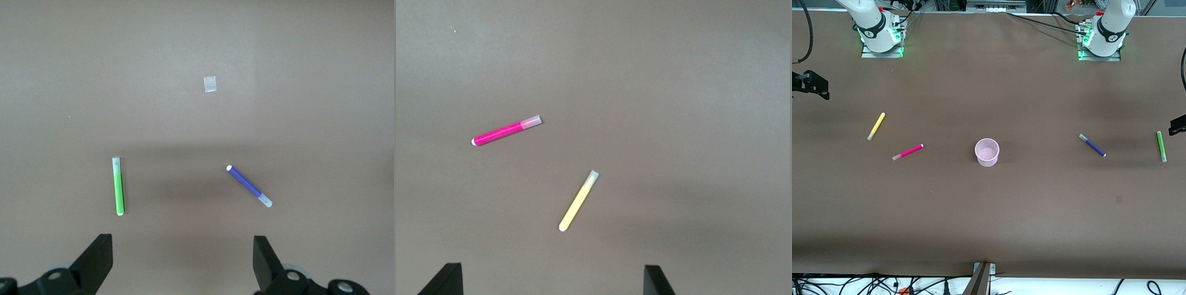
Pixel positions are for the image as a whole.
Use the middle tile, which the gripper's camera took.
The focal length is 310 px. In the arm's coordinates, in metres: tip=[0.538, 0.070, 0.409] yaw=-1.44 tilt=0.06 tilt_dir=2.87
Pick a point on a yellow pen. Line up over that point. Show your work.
Yellow pen: at (579, 201)
Where the gripper would land: (573, 154)
Gap right in the picture ≈ 0.009 m
Gap up in the picture ≈ -0.090 m
Picture right, in the arm's axes = (cos(yaw), sin(yaw)) = (cos(-1.44), sin(-1.44)) = (0.130, -0.991)
Picture up, in the arm's axes = (-sin(yaw), cos(yaw)) = (0.991, 0.130)
Move = gap right × picture right + gap up × picture up = 0.009 × (0.130, -0.991) + (-0.090) × (0.991, 0.130) = (-0.088, -0.021) m
New position = tip + move = (0.538, 0.070) + (-0.088, -0.021) = (0.450, 0.049) m
Length of the move = √((-0.088)² + (-0.021)²) = 0.090 m
Lined up before moving (within 0.02 m)? 0.090 ≥ 0.02, so no
